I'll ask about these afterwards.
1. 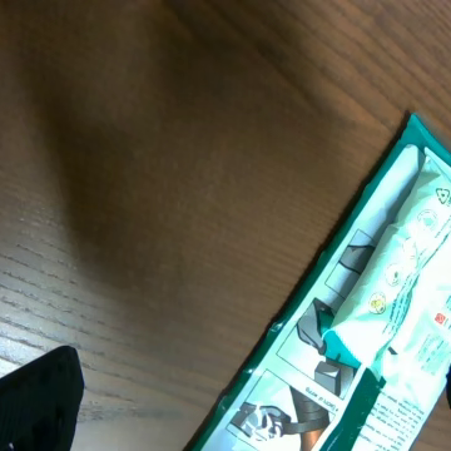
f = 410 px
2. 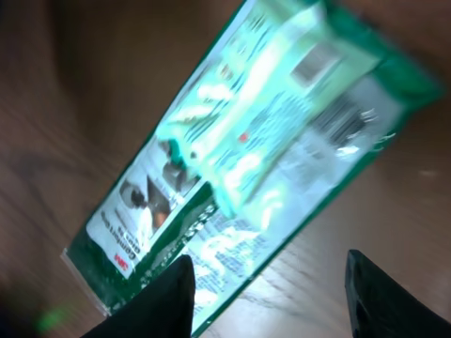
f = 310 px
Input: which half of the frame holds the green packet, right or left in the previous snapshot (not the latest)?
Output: Right.
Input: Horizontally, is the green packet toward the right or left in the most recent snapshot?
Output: Right.
